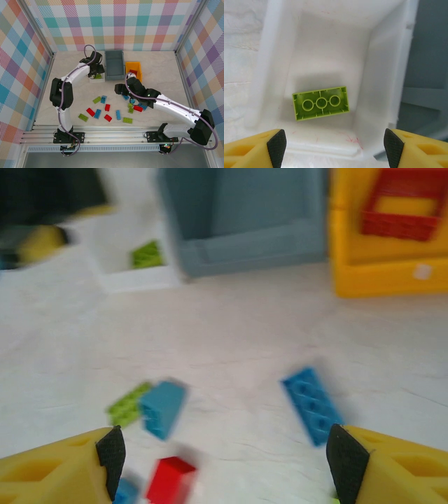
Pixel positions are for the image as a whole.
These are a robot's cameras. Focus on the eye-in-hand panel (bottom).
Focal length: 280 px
The blue brick at (312, 404) lies at roughly twenty-four centimetres from the camera.
The nearer to the camera, of the orange bin at (371, 273) and the table at (245, 329), is the orange bin.
How much farther pixel (355, 190) is than pixel (87, 196) from the camera: nine centimetres.
Measured from the camera, pixel (93, 494) is seven centimetres away.
Between pixel (97, 467) and pixel (234, 483), the object deeper in the scene is pixel (234, 483).
The camera is separated from pixel (351, 471) by eight centimetres.
